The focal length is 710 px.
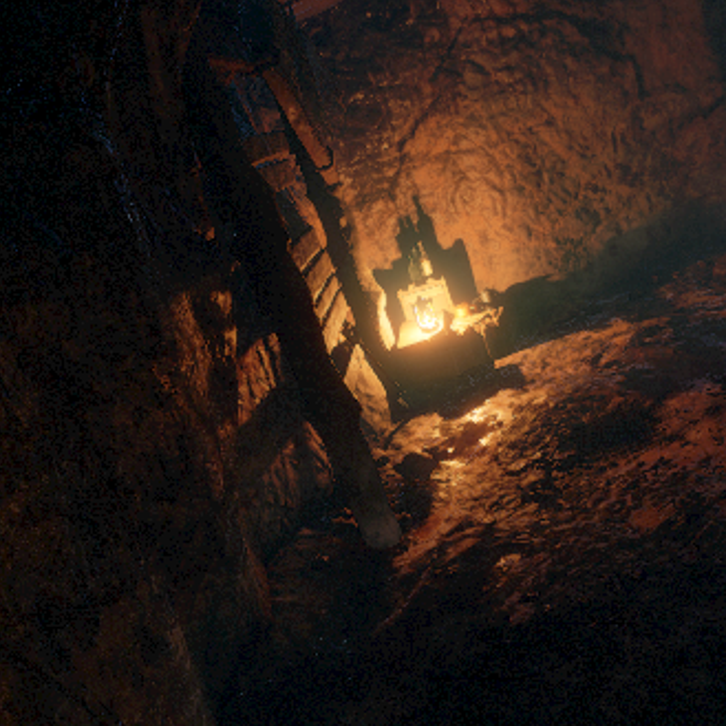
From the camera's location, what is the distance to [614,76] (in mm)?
9135

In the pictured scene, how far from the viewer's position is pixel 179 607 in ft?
14.6

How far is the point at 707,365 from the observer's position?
6709 millimetres

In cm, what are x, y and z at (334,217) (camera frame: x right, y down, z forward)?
(-32, -159, 809)

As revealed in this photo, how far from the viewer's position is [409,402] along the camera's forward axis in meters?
8.08

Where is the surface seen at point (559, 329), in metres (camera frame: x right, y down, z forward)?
(2.43, -0.38, 8.82)

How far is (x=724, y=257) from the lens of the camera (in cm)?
908

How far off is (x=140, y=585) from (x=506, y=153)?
753 centimetres

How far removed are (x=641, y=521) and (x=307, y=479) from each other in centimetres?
316

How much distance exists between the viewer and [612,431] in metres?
6.25

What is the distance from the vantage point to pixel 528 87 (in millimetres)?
9157

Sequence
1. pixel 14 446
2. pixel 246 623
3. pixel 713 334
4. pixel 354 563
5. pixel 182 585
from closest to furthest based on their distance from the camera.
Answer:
pixel 14 446 < pixel 182 585 < pixel 246 623 < pixel 354 563 < pixel 713 334

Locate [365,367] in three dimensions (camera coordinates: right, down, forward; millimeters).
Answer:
(23, 82, 8193)

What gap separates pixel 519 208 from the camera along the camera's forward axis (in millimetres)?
9665

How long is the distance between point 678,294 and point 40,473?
7998 mm

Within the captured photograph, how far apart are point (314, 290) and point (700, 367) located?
3746mm

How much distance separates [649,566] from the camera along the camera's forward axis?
4410 millimetres

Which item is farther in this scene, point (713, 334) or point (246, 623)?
point (713, 334)

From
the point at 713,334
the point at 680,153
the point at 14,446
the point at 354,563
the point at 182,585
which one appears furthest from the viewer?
the point at 680,153

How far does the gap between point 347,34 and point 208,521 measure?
7036mm

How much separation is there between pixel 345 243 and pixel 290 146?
1172 millimetres

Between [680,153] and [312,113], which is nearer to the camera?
[312,113]

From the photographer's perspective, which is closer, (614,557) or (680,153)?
(614,557)
